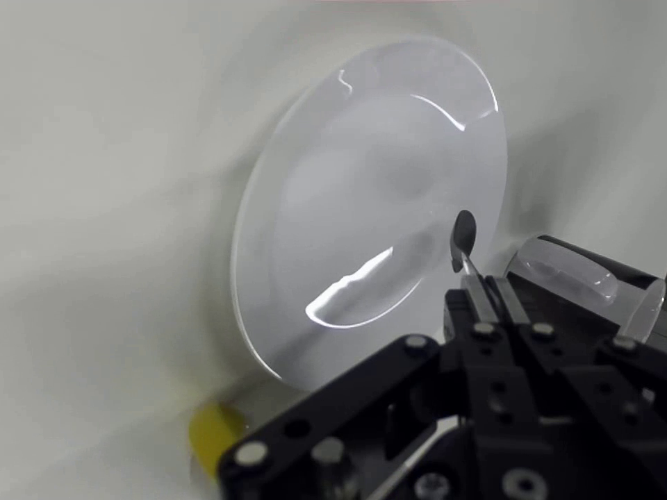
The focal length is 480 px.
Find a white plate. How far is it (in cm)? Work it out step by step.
Position in the image: (385, 155)
Edges: (270, 371), (463, 53)
Apparent size = √((463 − 270)² + (371 − 53)²) = 372 px
Physical size ≈ 18.1 cm
Depth = focal length × physical size / apparent size = 480 × 18.1 / 372 = 23.4 cm
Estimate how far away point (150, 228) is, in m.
0.18
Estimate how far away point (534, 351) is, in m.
0.12
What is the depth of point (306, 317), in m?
0.25
